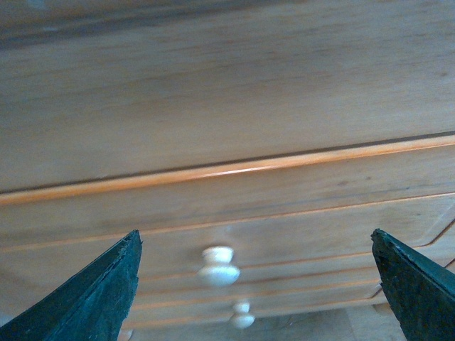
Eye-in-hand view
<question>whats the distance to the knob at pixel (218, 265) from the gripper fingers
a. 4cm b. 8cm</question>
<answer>b.</answer>
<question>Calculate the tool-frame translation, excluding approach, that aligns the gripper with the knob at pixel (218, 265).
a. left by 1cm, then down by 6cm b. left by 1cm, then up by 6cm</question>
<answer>a.</answer>
